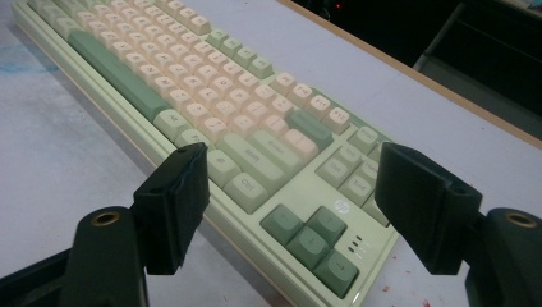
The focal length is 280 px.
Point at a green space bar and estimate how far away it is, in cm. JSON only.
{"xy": [128, 85], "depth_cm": 19.9}
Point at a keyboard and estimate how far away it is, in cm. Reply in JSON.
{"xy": [185, 87], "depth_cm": 21.5}
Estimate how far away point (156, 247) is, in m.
0.07
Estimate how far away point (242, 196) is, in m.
0.16
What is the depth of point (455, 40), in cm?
136.2
